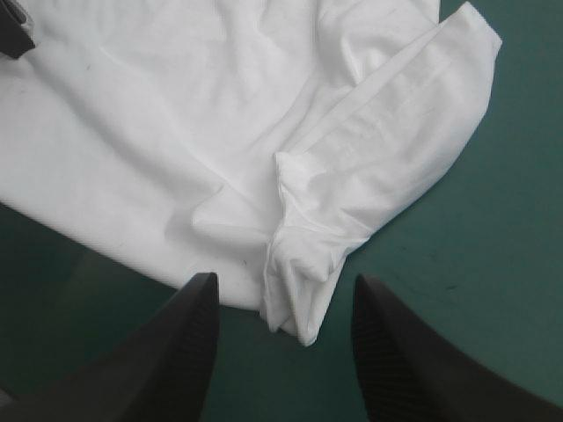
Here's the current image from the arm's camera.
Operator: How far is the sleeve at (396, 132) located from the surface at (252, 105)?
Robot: around 115 mm
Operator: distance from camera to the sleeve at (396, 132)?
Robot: around 318 mm
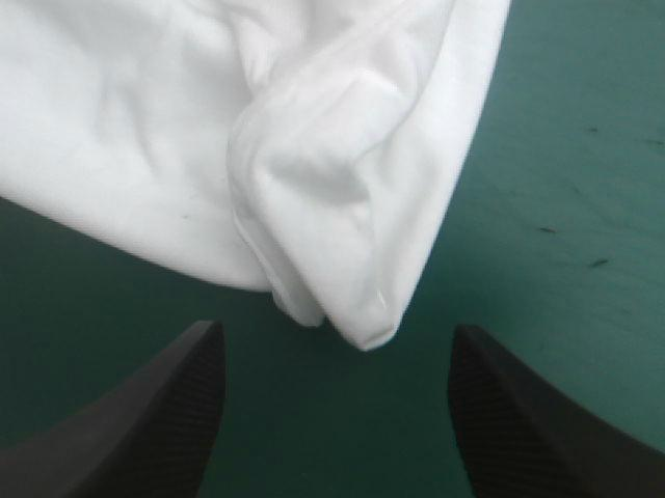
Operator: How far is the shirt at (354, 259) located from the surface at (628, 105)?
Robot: around 97 mm
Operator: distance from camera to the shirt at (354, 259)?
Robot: around 149 mm
